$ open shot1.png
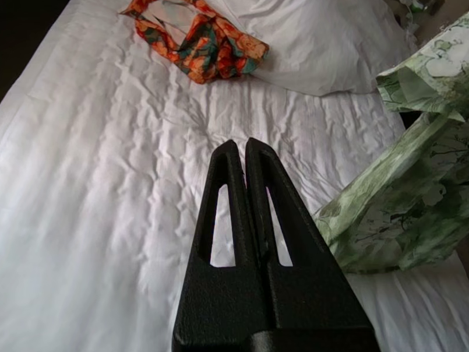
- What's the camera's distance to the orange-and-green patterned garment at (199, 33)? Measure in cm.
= 103.5
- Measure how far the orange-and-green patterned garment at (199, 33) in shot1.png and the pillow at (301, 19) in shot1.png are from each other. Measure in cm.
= 31.2
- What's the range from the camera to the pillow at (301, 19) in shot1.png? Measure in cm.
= 111.1
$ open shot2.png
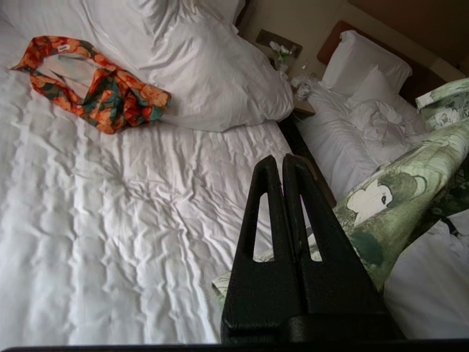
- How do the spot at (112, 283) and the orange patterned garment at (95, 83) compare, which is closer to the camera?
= spot at (112, 283)
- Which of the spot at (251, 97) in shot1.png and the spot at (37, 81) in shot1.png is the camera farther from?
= spot at (251, 97) in shot1.png
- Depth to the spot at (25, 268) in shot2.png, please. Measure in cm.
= 59.7
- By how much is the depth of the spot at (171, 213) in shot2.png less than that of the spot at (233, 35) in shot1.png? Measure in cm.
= 23.0
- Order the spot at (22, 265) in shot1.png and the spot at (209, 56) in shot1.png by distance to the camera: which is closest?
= spot at (22, 265) in shot1.png
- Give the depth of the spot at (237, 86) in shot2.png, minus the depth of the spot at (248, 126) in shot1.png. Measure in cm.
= 15.4
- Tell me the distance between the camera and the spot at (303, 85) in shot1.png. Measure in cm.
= 120.4
